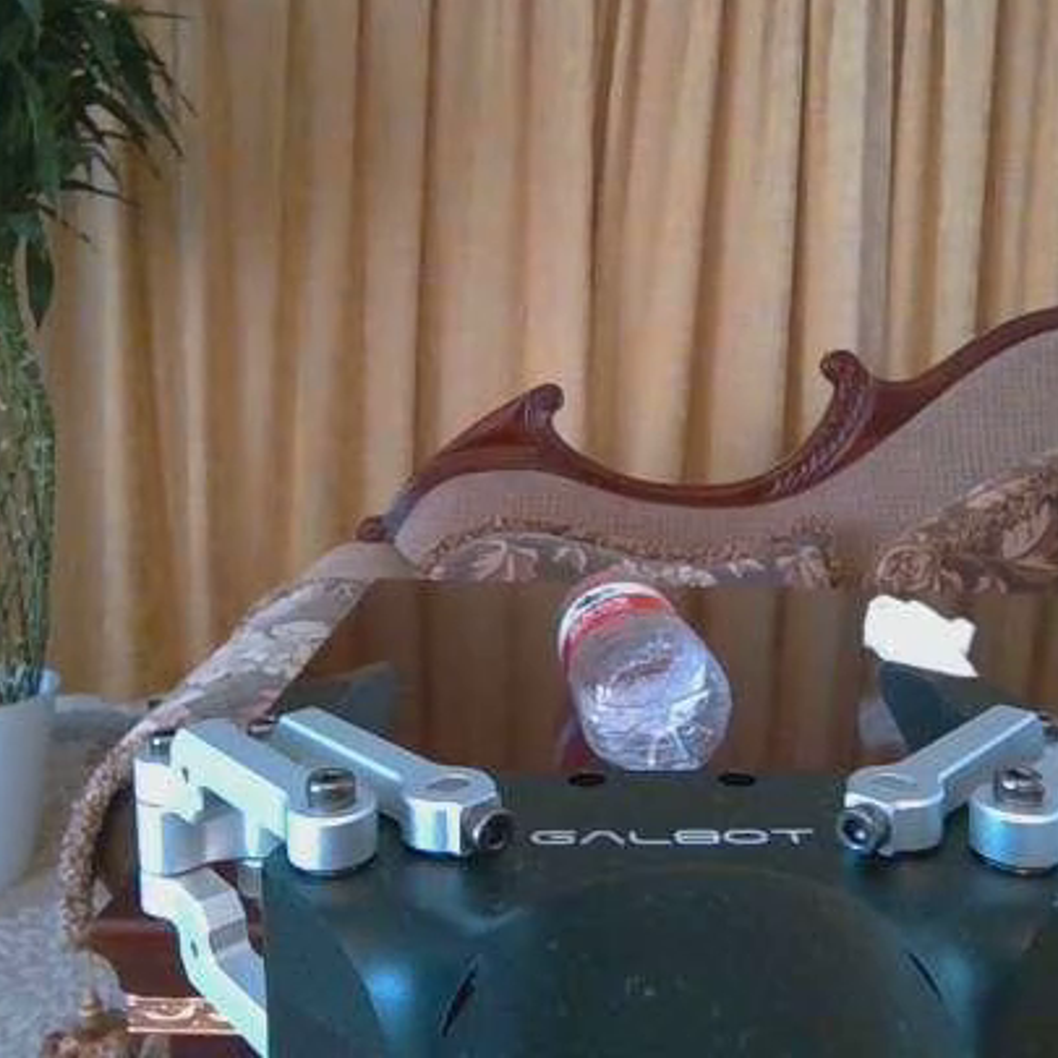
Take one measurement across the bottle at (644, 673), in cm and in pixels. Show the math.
True span ~ 6.5 cm
Opposite edges: (570, 693), (717, 655)
Apparent span = sqrt((717 - 570)**2 + (693 - 655)**2) = 152 px
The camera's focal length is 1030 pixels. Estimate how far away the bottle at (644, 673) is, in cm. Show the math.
Distance = focal length * true span / apparent span = 1030 * 6.5 / 152 = 44.0 cm
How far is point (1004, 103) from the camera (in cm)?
247.2
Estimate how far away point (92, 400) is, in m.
2.427
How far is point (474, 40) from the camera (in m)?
2.398
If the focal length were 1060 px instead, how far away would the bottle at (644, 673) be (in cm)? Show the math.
Distance = focal length * true span / apparent span = 1060 * 6.5 / 152 = 45.3 cm
